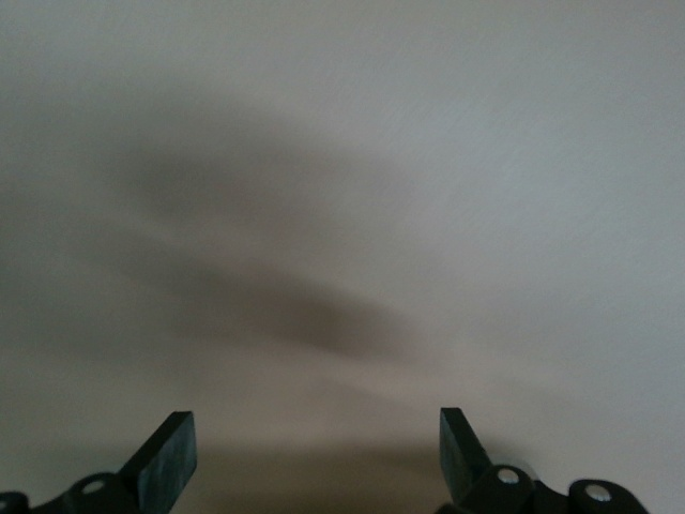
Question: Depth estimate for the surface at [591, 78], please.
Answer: around 0.189 m

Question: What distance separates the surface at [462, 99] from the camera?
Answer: around 0.190 m

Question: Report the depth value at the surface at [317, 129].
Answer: around 0.192 m

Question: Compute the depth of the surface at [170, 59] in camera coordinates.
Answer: around 0.183 m

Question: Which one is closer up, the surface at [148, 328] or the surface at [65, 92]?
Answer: the surface at [65, 92]

